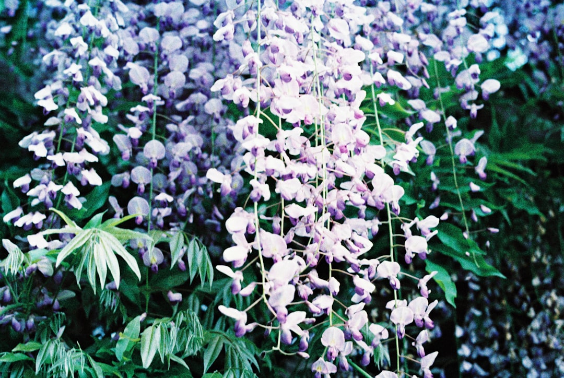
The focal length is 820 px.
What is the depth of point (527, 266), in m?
0.816
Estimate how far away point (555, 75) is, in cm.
87.4
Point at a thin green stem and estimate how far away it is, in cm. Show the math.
Position in the image: (388, 205)
Edges: (370, 66), (397, 370)
Size in pixels = sqrt((397 - 370)^2 + (370 - 66)^2) = 305 px
Real size: about 22.3 cm
Depth = focal length * real size / size in pixels = 820 * 22.3 / 305 = 60.0 cm
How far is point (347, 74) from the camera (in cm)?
57.7
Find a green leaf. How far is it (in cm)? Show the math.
Position in the image: (469, 261)
Edges: (433, 244), (505, 278)
Size in pixels = sqrt((505 - 433)^2 + (278 - 244)^2) = 80 px
Real size: about 6.5 cm
Depth = focal length * real size / size in pixels = 820 * 6.5 / 80 = 66.6 cm
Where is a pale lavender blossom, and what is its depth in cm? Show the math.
Position in the image: (332, 342)
Edges: (332, 361), (333, 327)
Size in pixels = sqrt((333 - 332)^2 + (361 - 327)^2) = 34 px
Real size: about 2.3 cm
Depth = focal length * real size / size in pixels = 820 * 2.3 / 34 = 55.5 cm
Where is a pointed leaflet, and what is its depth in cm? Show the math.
Position in the image: (111, 261)
Edges: (103, 237), (119, 287)
Size in pixels = sqrt((119 - 103)^2 + (287 - 237)^2) = 52 px
Real size: about 3.6 cm
Depth = focal length * real size / size in pixels = 820 * 3.6 / 52 = 56.8 cm
